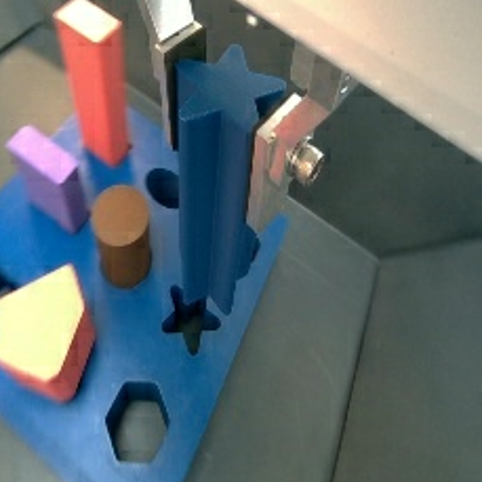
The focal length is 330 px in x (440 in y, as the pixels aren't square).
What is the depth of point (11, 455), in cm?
25.1
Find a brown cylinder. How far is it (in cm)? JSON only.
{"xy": [121, 217], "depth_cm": 23.2}
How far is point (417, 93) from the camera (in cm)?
6.5
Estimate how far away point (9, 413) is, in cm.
21.9
